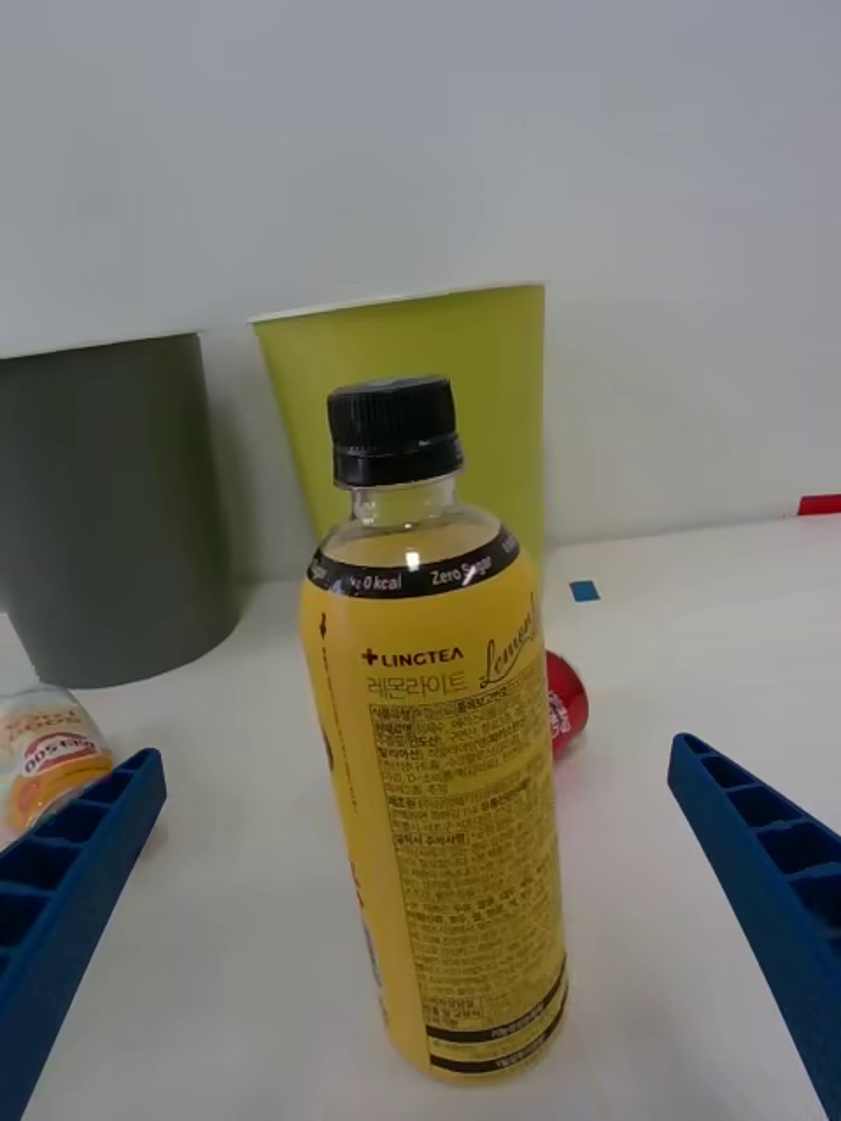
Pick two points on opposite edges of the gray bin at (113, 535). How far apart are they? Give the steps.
Actual size ≈ 22.6 cm
Edge pixels: (84, 349), (129, 680)
Apparent size = √((129 − 84)² + (680 − 349)²) = 334 px
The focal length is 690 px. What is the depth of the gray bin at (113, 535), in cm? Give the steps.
Distance from the camera = focal length × actual size / apparent size = 690 × 22.6 / 334 = 46.7 cm
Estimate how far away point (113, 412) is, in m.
0.430
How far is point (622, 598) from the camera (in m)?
0.520
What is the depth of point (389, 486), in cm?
15.7
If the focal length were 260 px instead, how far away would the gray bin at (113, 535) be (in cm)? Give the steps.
Distance from the camera = focal length × actual size / apparent size = 260 × 22.6 / 334 = 17.6 cm
